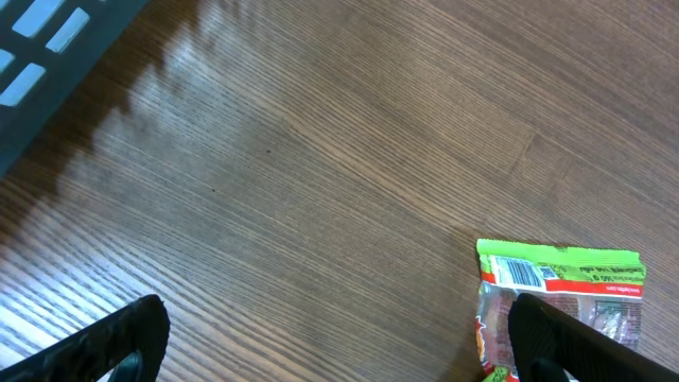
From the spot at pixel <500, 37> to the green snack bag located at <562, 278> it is 190 millimeters.
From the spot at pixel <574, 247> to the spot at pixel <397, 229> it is 141 millimeters.
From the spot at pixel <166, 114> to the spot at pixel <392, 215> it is 173 millimeters.
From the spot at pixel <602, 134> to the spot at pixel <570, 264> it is 105 millimeters.
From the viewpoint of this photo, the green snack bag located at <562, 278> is 261 millimeters away.
